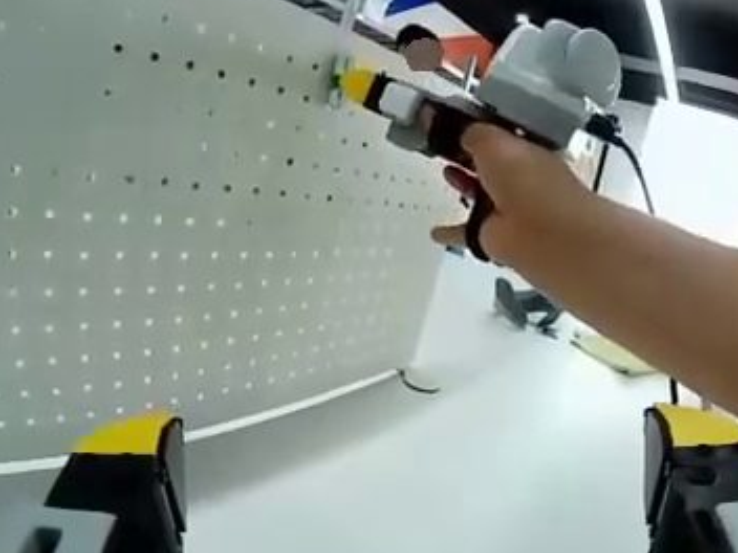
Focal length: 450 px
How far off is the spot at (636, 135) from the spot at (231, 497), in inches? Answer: 231.8
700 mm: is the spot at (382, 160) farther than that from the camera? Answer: nope
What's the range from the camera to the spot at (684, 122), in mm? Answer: 4251
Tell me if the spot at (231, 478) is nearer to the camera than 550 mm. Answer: yep
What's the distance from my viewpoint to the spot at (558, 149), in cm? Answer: 22.7
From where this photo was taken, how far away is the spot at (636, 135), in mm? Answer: 4665
